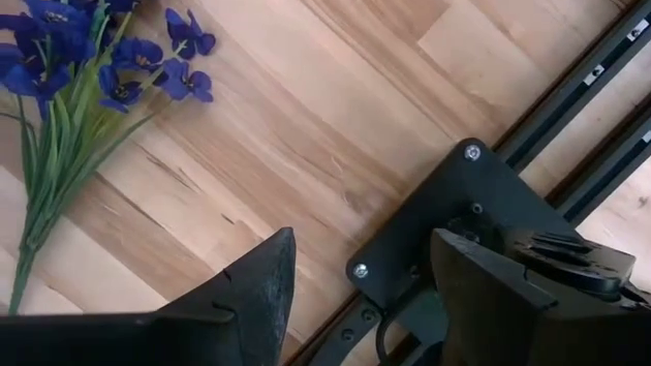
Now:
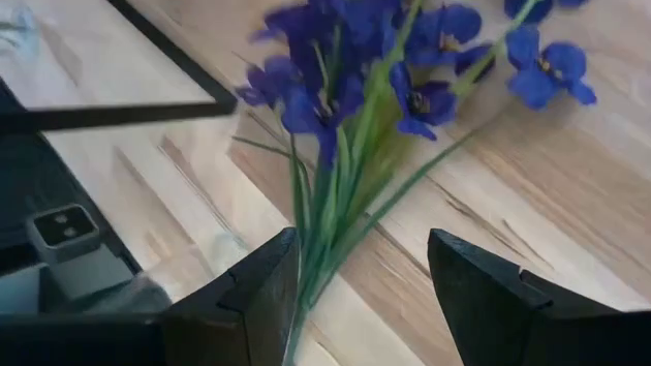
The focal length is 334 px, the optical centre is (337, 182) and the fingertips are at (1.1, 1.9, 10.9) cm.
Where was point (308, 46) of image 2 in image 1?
[31, 41]
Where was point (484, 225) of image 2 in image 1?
[170, 171]
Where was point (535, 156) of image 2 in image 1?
[191, 129]
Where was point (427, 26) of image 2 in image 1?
[125, 48]
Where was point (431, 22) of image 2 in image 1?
[128, 46]
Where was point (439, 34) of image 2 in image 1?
[135, 55]
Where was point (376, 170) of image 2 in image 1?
[93, 133]
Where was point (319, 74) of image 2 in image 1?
[41, 61]
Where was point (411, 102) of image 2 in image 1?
[112, 89]
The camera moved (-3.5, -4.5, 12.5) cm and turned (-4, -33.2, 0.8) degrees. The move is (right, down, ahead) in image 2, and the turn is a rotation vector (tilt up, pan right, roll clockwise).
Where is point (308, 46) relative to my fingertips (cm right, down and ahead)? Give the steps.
In image 1: (31, 41)
Lens distortion: small, but the point shifts too little to triangulate reliably
Depth by eye ≈ 12.9 cm
Right of the camera = (x − centre x) × depth / focal length = (308 − 337) × 12.9 / 334 = -1.1 cm
Down from the camera = (y − centre y) × depth / focal length = (46 − 182) × 12.9 / 334 = -5.3 cm
From the fingertips = (right, down, depth) − fingertips = (-1.1, -5.3, 12.9) − (1.1, 1.9, 10.9) = (-2.2, -7.2, 2.0) cm
Between the fingers? no
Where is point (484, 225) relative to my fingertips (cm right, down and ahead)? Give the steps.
In image 1: (170, 171)
Lens distortion: small
With the camera's turn undone = (170, 171) rotated by (4, 33.2, -0.8) degrees = (375, 150)
Disparity in x = 375 − 484 = -109 px
Pixels from centre = 375 − 337 = 38 px
Depth = (focal length × move right − pixels from centre × move ahead) / disparity = (334 × (-3.5) − 38 × 12.5) / (-109) = (-1169 − 475) / (-109) = -1644 / (-109) = 15.1 cm
Right of the camera = (x − centre x) × depth / focal length = (484 − 337) × 15.1 / 334 = 6.6 cm
Down from the camera = (y − centre y) × depth / focal length = (225 − 182) × 15.1 / 334 = 1.9 cm
From the fingertips = (right, down, depth) − fingertips = (6.6, 1.9, 15.1) − (1.1, 1.9, 10.9) = (5.5, 0.0, 4.2) cm
Between the fingers? no
